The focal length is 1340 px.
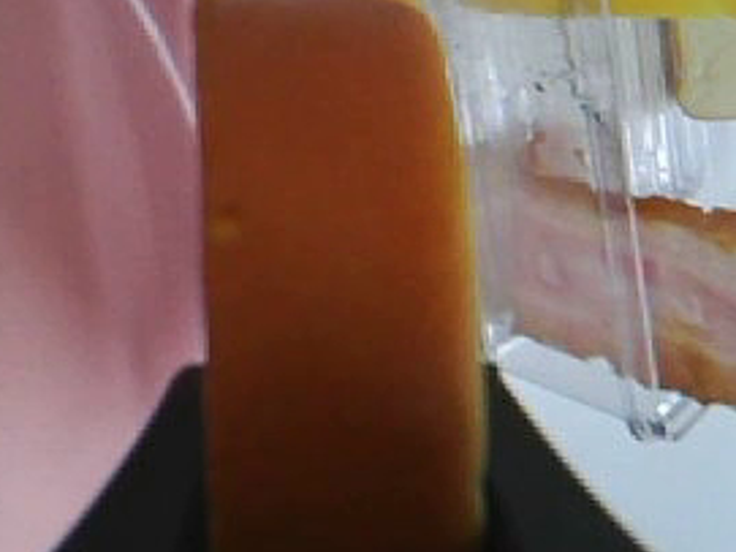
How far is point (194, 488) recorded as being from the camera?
0.315 feet

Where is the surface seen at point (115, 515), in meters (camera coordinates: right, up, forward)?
(-0.017, -0.016, 0.093)

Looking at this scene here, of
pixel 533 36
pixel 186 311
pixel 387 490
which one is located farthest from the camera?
pixel 533 36

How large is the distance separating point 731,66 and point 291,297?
1.026ft

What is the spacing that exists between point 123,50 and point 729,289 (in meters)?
0.128

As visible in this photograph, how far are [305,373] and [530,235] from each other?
23.2cm

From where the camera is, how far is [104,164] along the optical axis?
0.233 m

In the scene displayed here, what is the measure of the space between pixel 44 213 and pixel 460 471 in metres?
0.154

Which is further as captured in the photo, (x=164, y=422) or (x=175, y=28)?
(x=175, y=28)

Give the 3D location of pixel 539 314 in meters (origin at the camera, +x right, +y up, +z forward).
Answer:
(0.040, -0.009, 0.319)

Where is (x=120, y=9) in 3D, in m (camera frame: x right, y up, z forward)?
(-0.043, 0.046, 0.228)

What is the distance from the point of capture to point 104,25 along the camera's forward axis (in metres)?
0.227

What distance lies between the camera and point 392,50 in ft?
0.287

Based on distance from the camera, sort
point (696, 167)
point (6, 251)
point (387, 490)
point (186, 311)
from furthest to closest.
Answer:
1. point (696, 167)
2. point (186, 311)
3. point (6, 251)
4. point (387, 490)

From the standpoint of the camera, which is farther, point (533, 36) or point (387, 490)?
point (533, 36)

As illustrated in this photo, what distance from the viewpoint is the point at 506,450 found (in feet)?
0.331

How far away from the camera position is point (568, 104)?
28.6 cm

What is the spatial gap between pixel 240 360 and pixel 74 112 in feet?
0.505

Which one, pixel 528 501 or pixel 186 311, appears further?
pixel 186 311

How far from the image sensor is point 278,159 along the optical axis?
8.3 cm

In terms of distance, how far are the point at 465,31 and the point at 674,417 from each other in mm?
97

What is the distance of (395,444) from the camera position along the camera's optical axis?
84 millimetres

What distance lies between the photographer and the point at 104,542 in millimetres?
89
